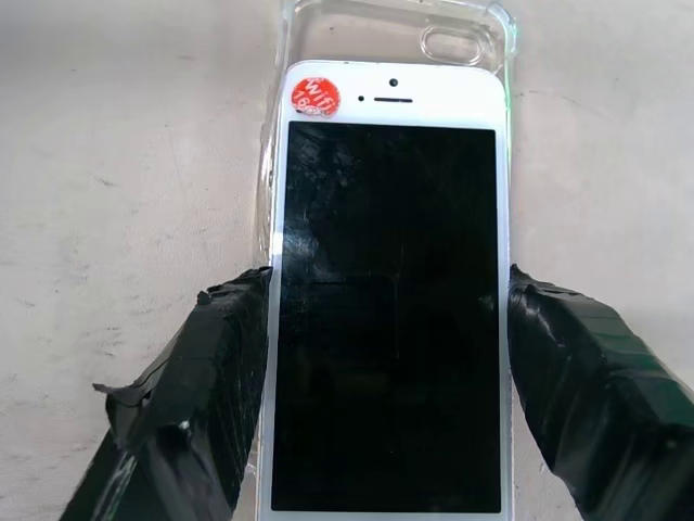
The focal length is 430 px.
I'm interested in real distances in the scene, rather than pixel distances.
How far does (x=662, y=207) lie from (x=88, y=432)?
0.162 metres

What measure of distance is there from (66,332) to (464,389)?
0.097 metres

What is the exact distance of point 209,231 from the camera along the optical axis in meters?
0.111

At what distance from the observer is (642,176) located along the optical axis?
0.118 metres

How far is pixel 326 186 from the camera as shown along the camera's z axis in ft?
0.330

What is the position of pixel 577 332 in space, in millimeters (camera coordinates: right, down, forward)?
(38, 12, 68)

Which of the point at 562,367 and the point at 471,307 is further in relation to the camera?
the point at 471,307

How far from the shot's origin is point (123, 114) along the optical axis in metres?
0.112

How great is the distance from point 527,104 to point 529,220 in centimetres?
3.3

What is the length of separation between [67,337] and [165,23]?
85mm

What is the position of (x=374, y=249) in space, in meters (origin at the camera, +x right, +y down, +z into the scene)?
(0.008, -0.002, 0.098)

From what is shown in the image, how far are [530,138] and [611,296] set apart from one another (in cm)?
4.8

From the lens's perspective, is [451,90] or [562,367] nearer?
[562,367]

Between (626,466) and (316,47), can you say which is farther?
(316,47)

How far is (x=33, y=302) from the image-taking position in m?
0.106

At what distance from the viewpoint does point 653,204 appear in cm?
11.7

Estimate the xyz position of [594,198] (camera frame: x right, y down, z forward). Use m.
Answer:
(0.070, -0.017, 0.117)

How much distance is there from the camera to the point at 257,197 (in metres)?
0.112

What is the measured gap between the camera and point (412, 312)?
0.317ft

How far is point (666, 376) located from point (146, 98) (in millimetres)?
125

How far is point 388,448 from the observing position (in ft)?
0.307
